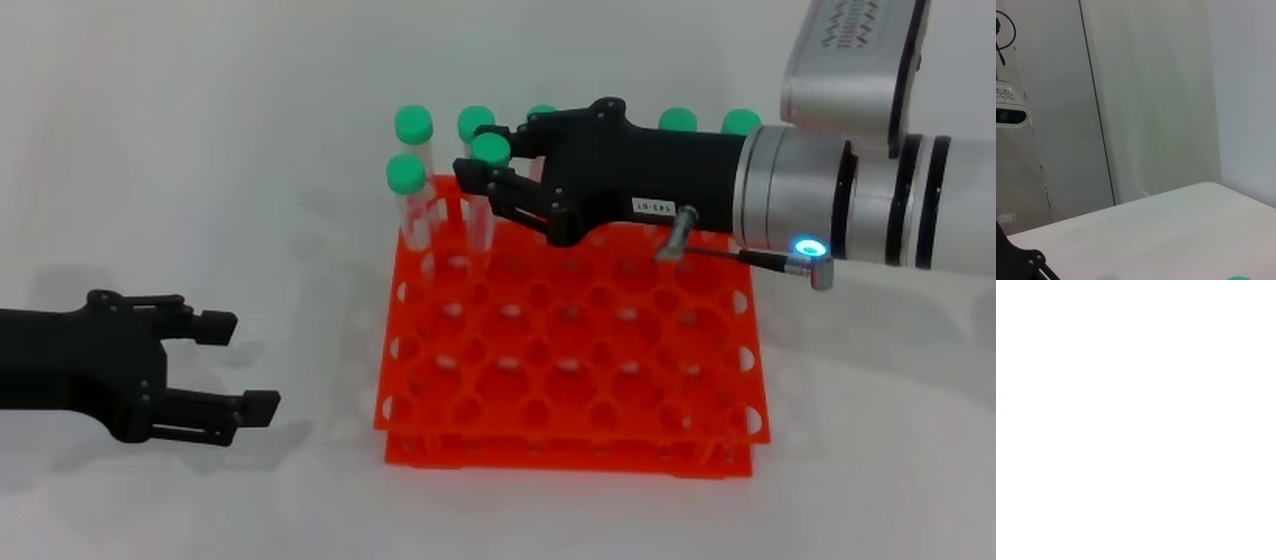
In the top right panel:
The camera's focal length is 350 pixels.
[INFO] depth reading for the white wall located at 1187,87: 106 cm
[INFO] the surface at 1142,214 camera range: 66 cm
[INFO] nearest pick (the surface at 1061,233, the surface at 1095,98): The surface at 1061,233
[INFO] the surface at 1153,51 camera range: 122 cm
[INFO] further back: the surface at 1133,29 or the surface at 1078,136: The surface at 1078,136
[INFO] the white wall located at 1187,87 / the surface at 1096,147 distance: 113 cm
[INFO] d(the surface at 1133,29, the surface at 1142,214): 88 cm
